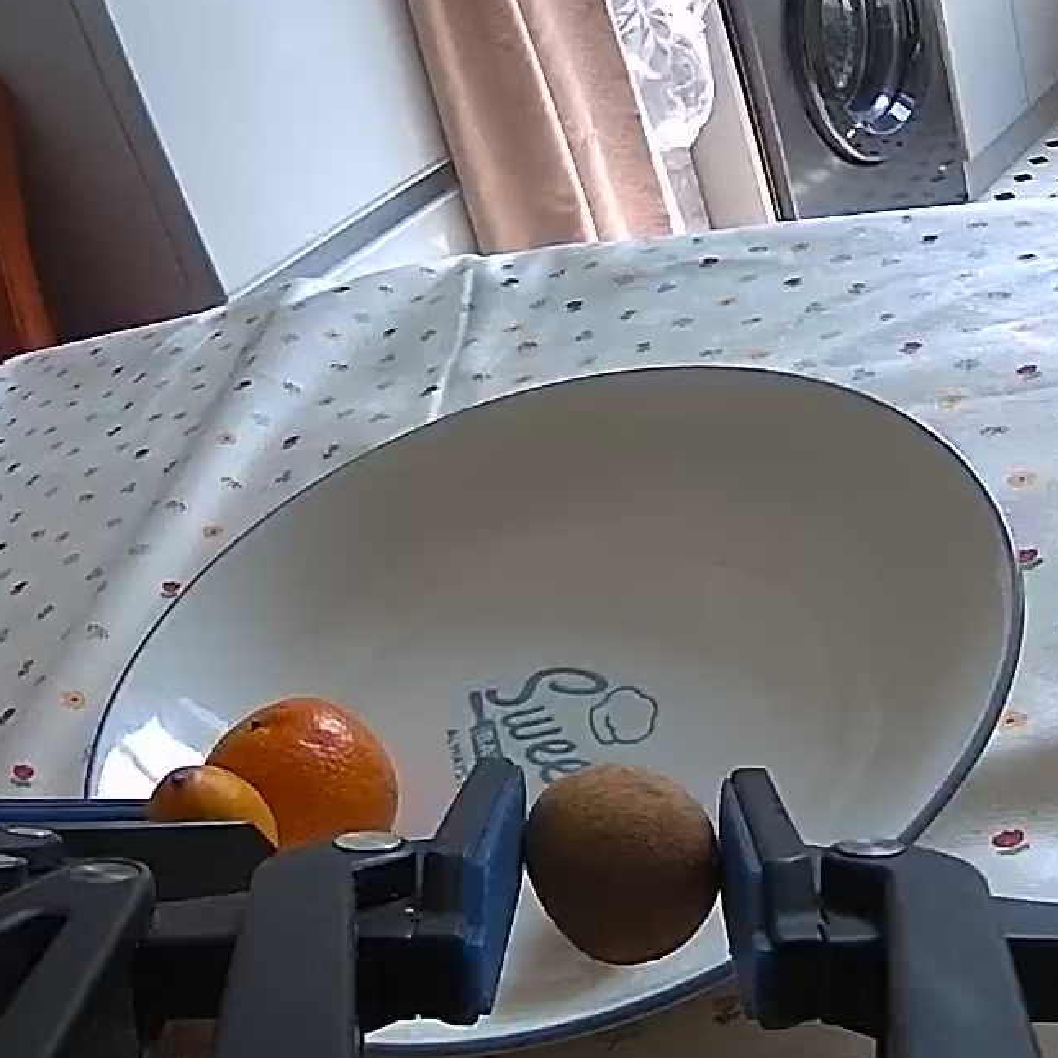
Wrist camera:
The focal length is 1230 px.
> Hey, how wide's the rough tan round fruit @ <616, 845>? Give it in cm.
~2.0 centimeters.
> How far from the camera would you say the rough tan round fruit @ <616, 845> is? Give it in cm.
~12.2 centimeters.
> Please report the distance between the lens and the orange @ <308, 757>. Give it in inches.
~9.4 inches.
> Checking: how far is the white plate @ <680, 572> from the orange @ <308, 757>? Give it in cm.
~10.8 centimeters.
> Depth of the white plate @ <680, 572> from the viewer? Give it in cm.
~30.4 centimeters.
